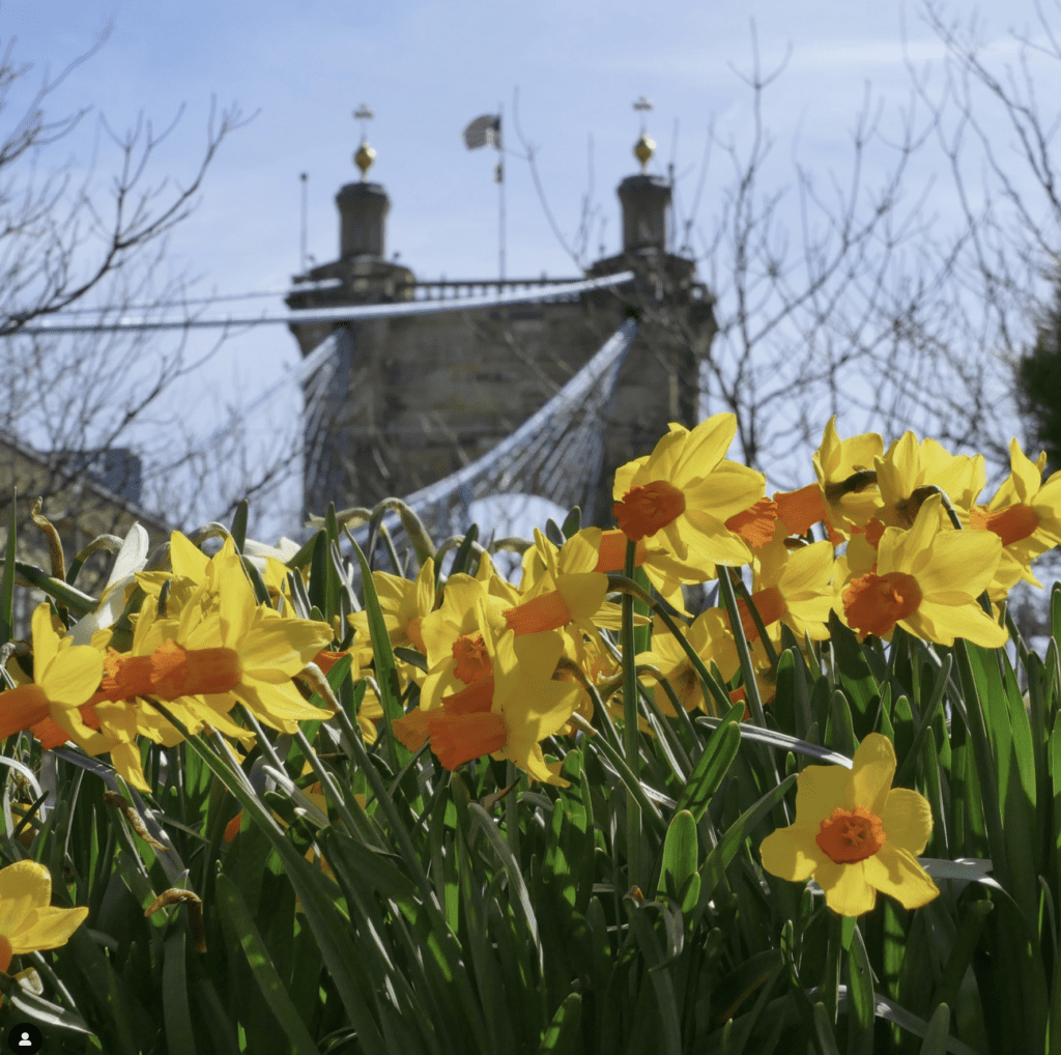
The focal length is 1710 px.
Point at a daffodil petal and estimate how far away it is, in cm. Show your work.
Location: (281, 645)
Opposite edges: (229, 647), (332, 634)
Apparent size = sqrt((332 - 229)^2 + (647 - 634)^2) = 104 px
True size ≈ 4.3 cm
Depth = focal length * true size / apparent size = 1710 * 4.3 / 104 = 70.7 cm
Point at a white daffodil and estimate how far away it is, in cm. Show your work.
Location: (116, 586)
Opposite edges: (84, 644), (145, 531)
Apparent size = sqrt((145 - 84)^2 + (644 - 531)^2) = 128 px
True size ≈ 6.2 cm
Depth = focal length * true size / apparent size = 1710 * 6.2 / 128 = 82.8 cm
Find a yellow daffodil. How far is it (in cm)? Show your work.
Location: (855, 834)
Opposite edges: (836, 766), (872, 907)
Apparent size = sqrt((872 - 836)^2 + (907 - 766)^2) = 146 px
True size ≈ 5.8 cm
Depth = focal length * true size / apparent size = 1710 * 5.8 / 146 = 67.9 cm
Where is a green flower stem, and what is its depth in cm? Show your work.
Location: (629, 728)
Opposite edges: (626, 542), (635, 883)
Apparent size = sqrt((635 - 626)^2 + (883 - 542)^2) = 341 px
True size ≈ 15.0 cm
Depth = focal length * true size / apparent size = 1710 * 15.0 / 341 = 75.2 cm
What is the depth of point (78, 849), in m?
0.930
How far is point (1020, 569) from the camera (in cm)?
84.2
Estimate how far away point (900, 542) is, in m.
0.765
